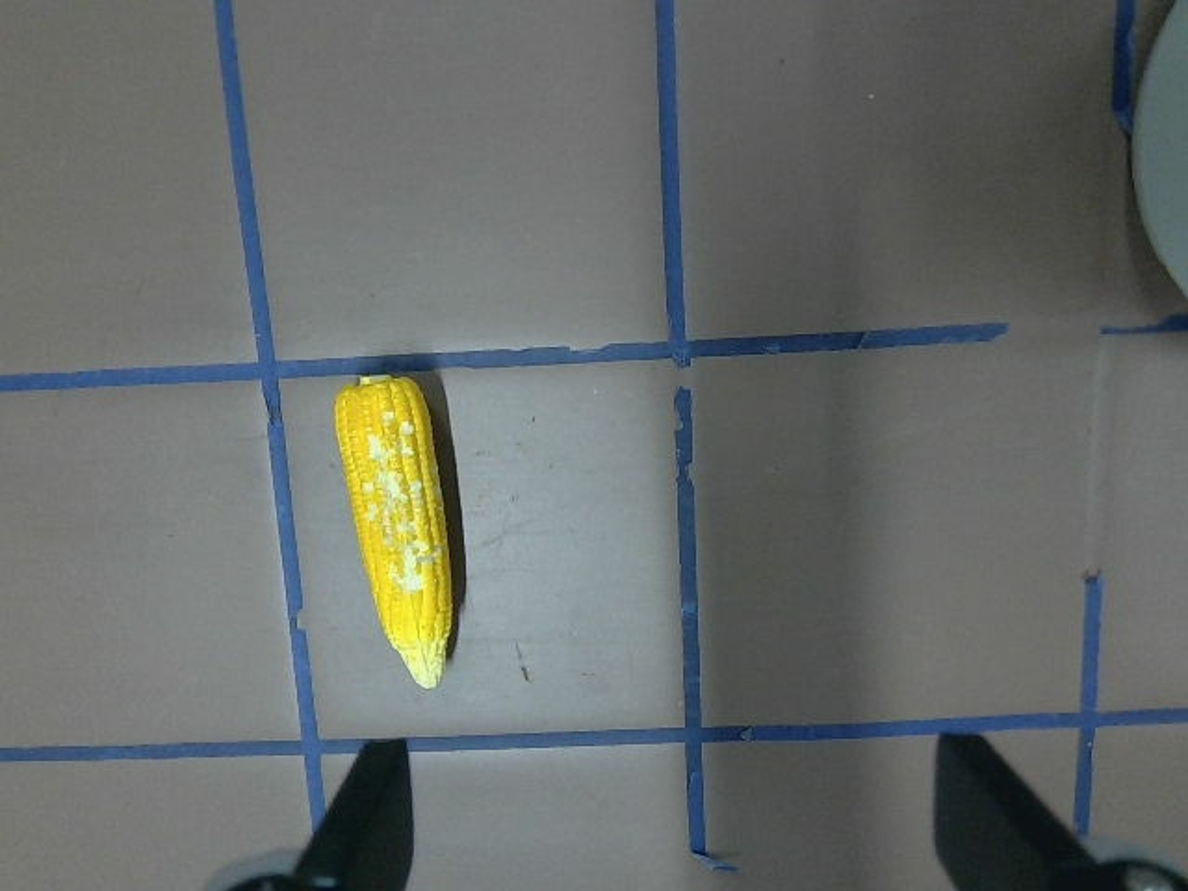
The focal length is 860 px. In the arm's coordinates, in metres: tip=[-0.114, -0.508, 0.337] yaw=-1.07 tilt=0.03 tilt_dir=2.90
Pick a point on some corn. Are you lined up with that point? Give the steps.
Corn: pixel (381, 416)
Going straight down, the gripper lands at: (636, 467)
Error right in the picture: about -0.134 m
Error up in the picture: about 0.037 m
Picture right, in the arm's axes = (cos(yaw), sin(yaw)) = (cos(-1.07), sin(-1.07)) = (0.480, -0.877)
Picture up, in the arm's axes = (-sin(yaw), cos(yaw)) = (0.877, 0.480)
Move = error right * picture right + error up * picture up = -0.134 * (0.480, -0.877) + 0.037 * (0.877, 0.480) = (-0.032, 0.135) m
Target = tip + move = (-0.114, -0.508) + (-0.032, 0.135) = (-0.146, -0.373) m
Distance to move = sqrt((-0.032)^2 + 0.135^2) = 0.139 m
Lined up (within 0.02 m)? 0.139 >= 0.02, so no
